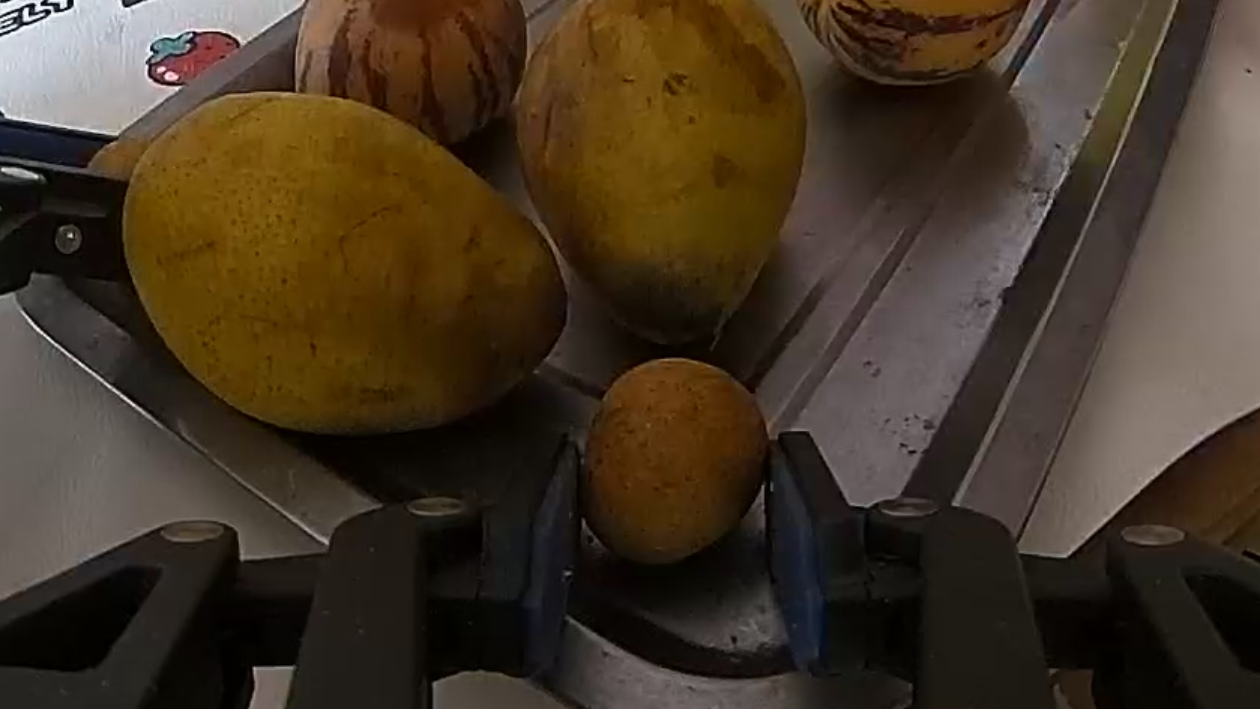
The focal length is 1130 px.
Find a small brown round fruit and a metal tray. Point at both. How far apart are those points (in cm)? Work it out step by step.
Small brown round fruit: pixel (679, 434), depth: about 13.5 cm
Metal tray: pixel (930, 307), depth: about 20.0 cm
Offset in the image plane: about 4.7 cm
Depth offset = 20.0 - 13.5 = 6.5 cm
Distance = sqrt(offset in the image plane^2 + depth offset^2) = sqrt(4.7^2 + 6.5^2) = 8.0 cm
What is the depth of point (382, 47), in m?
0.221
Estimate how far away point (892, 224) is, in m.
0.217
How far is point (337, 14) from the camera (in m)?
0.223
